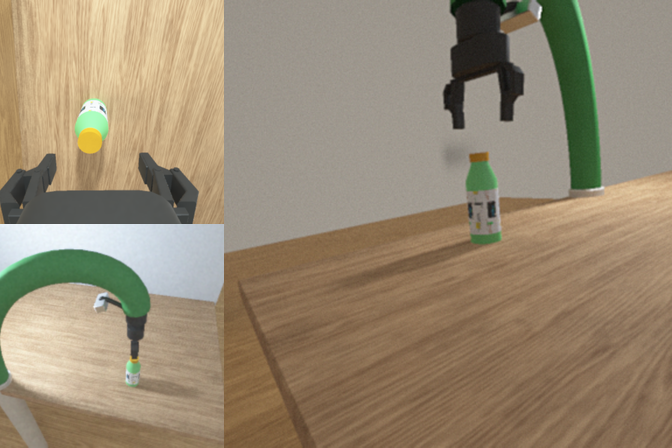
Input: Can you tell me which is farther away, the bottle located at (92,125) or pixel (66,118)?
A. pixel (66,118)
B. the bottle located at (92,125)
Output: A
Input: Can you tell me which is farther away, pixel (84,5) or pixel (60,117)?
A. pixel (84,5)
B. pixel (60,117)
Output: B
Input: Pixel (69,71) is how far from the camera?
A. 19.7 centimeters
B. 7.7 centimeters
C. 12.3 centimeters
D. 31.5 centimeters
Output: D
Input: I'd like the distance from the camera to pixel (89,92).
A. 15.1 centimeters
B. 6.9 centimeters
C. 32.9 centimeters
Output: C
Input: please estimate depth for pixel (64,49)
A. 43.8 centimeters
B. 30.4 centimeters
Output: B
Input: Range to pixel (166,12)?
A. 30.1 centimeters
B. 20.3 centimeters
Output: A
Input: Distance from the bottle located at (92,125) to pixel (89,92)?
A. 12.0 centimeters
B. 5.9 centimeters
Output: A
